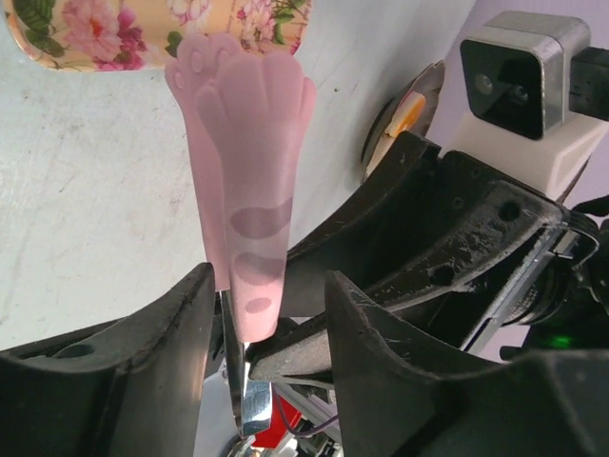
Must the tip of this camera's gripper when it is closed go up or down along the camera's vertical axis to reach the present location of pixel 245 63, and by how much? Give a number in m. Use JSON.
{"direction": "up", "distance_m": 0.054}

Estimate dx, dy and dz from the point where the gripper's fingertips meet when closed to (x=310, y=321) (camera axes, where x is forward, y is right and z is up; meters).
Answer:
(0.008, 0.015, -0.017)

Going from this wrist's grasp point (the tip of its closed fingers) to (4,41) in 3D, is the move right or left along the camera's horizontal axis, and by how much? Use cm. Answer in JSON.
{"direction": "left", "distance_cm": 11.1}

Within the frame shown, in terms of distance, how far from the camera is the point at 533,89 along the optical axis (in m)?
0.159

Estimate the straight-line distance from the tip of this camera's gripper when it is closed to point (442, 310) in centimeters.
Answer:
7.5

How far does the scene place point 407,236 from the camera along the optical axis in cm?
19.9

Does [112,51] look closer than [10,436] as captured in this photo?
No

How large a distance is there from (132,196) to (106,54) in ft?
0.336

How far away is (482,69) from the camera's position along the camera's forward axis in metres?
0.174

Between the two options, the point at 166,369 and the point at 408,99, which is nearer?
the point at 166,369

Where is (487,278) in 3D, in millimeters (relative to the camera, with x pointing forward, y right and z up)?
(160, 69, -19)

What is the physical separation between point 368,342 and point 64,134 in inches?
7.70

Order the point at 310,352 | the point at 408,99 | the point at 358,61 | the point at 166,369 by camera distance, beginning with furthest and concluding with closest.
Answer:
the point at 408,99
the point at 358,61
the point at 310,352
the point at 166,369

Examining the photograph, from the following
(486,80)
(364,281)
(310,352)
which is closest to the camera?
(310,352)

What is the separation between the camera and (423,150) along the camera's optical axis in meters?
0.190

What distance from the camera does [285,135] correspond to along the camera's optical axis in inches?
3.88

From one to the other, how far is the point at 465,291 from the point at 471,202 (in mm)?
40

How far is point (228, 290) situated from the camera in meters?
0.133

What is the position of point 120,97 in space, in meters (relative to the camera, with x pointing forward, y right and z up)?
(0.221, -0.103, 0.073)

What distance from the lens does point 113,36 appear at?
0.196m

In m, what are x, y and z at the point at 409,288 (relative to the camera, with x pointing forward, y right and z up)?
(0.156, 0.039, -0.022)

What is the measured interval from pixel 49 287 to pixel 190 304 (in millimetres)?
192

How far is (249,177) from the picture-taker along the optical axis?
0.104 meters

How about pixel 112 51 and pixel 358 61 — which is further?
pixel 358 61

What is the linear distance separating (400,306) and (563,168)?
8.6 cm

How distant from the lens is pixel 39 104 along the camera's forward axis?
184 millimetres

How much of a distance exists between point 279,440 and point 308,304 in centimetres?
89.1
